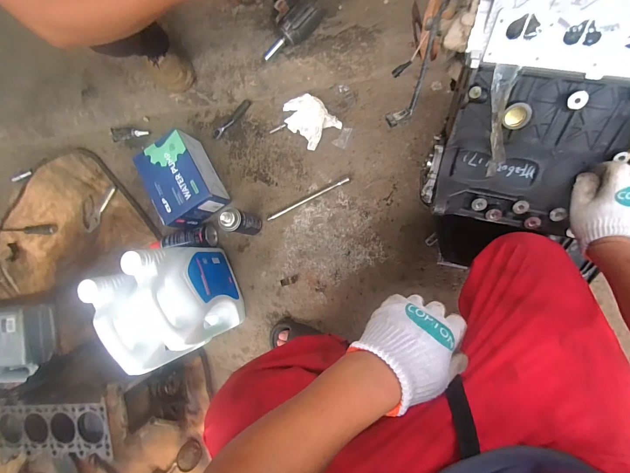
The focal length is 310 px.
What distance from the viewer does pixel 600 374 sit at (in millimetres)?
409

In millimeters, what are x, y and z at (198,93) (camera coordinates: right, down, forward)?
(-338, -414, 887)

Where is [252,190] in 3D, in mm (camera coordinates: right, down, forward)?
(-178, -130, 875)

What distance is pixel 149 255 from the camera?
0.630 metres

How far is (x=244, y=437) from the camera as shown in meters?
0.302

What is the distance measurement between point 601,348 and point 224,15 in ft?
3.635

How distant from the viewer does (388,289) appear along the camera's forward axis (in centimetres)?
78.3

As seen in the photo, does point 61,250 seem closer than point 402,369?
No

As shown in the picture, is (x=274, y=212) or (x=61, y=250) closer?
(x=274, y=212)

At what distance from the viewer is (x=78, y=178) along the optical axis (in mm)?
959

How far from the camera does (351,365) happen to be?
293 millimetres

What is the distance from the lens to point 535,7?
1.389ft

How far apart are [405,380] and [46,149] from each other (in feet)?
4.187

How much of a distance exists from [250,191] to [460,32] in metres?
0.607

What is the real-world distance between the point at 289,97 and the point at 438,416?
80.5cm

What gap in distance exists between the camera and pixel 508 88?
475 millimetres

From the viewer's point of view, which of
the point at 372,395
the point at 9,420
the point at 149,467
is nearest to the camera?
the point at 372,395

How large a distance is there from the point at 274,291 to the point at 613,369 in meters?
0.681

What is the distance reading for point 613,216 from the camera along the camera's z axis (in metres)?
0.458

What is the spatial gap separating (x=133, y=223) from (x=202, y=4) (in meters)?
0.671

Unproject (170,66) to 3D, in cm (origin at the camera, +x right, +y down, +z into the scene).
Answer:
(-39.6, -46.5, 83.8)

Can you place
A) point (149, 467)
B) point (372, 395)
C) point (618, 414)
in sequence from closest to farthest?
1. point (372, 395)
2. point (618, 414)
3. point (149, 467)

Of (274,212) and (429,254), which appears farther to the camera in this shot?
(274,212)
